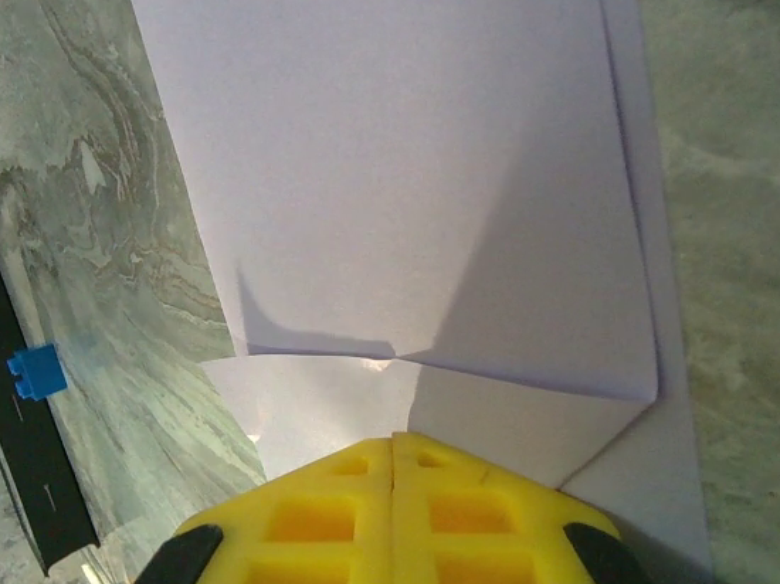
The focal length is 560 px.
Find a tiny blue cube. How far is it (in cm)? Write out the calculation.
Position in the image: (36, 370)
Endpoints: (29, 348), (45, 398)
Span in the image = sqrt((45 - 29)^2 + (398 - 348)^2) = 52 px
Real span ≈ 3.4 cm
Distance from the camera = focal length * real span / span in the image = 560 * 3.4 / 52 = 36.6 cm
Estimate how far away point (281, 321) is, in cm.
11.4
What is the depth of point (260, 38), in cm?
9.2
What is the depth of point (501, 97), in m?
0.06
